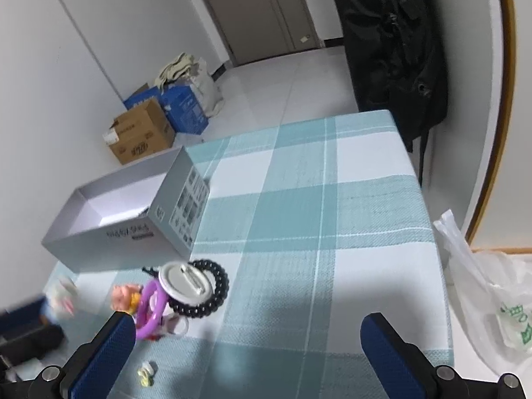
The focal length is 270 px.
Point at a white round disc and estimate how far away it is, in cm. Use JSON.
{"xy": [183, 278], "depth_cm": 19.3}
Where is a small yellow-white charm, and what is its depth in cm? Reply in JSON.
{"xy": [146, 372], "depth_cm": 16.6}
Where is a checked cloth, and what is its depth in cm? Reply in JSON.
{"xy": [312, 238], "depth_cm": 19.9}
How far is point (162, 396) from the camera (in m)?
0.16
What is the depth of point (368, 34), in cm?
29.2
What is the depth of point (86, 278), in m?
0.27
